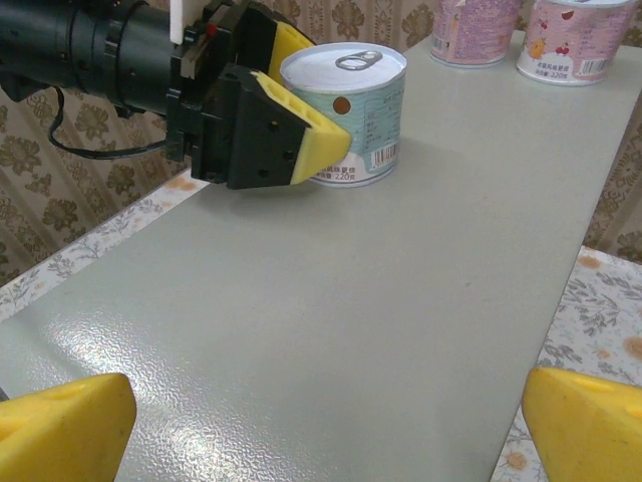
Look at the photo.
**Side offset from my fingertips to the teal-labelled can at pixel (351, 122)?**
1.5 cm right

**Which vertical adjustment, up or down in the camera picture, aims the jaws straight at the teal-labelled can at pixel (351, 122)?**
up

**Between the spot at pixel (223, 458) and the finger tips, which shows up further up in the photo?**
the finger tips

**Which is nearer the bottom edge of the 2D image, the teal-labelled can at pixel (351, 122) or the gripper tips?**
the gripper tips

